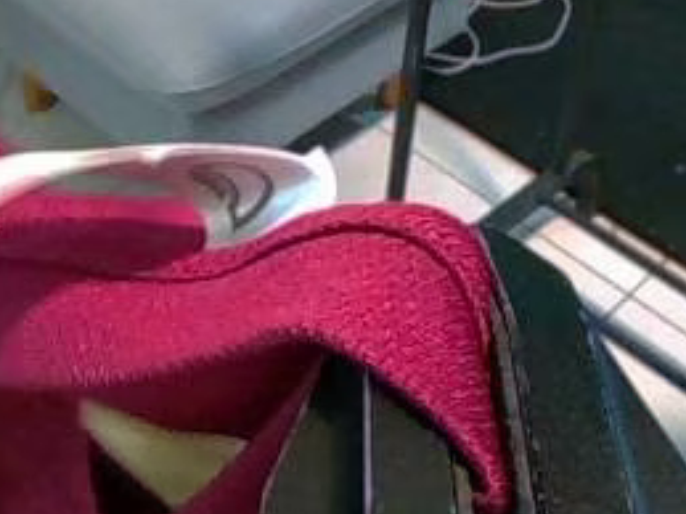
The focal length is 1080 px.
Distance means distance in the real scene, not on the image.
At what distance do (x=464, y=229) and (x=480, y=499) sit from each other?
25 mm

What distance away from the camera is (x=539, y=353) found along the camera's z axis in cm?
8.1

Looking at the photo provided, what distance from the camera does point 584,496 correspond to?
73 mm

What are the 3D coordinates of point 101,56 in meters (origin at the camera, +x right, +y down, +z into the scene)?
(-0.230, -0.191, 1.004)

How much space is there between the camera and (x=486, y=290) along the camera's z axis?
0.282ft

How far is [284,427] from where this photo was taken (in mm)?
91

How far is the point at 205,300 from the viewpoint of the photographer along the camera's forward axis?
94 mm

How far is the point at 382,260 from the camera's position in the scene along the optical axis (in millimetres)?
86

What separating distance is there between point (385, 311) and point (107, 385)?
1.59 inches

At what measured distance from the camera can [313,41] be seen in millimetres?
1036

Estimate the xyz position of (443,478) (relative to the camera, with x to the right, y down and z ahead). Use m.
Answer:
(0.007, 0.015, 0.073)

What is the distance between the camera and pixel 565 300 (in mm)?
87

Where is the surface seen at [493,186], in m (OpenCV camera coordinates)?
(0.187, -0.089, 1.318)

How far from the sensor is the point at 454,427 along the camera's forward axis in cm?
7.6
